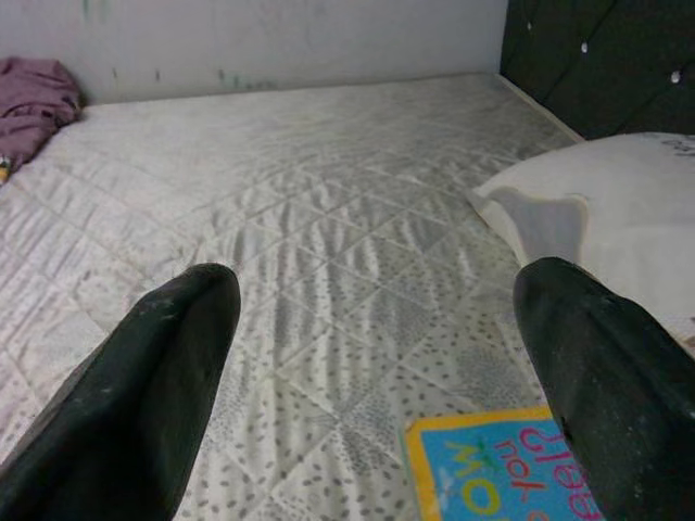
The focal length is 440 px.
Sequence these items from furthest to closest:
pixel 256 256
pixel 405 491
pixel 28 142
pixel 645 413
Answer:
1. pixel 28 142
2. pixel 256 256
3. pixel 405 491
4. pixel 645 413

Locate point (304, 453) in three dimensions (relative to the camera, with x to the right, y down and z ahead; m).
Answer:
(-0.045, 0.189, 0.432)

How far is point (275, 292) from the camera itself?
24.28 inches

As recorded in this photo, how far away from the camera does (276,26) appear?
123.3 centimetres

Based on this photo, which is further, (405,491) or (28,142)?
(28,142)

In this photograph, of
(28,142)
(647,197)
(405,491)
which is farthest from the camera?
(28,142)

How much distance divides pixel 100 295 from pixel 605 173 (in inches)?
27.46

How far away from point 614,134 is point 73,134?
1.255m

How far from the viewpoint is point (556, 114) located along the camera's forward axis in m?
1.024

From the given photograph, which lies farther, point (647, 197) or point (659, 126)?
point (659, 126)

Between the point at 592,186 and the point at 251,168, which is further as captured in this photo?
the point at 251,168

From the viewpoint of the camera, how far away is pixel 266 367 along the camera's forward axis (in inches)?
20.31

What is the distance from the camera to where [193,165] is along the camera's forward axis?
941mm

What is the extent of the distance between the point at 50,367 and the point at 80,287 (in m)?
0.150

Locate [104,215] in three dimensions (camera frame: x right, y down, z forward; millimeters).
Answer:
(-449, -84, 802)

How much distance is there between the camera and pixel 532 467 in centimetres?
40.9

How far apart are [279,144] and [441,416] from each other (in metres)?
0.740

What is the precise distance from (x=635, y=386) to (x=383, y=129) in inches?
40.70

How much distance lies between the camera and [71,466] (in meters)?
0.053

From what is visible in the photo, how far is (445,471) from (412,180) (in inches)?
22.09

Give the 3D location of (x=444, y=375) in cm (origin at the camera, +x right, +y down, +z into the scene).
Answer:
(10.7, 12.9, 49.8)

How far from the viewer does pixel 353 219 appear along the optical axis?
750 mm

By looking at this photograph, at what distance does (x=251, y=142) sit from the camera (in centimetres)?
101.8
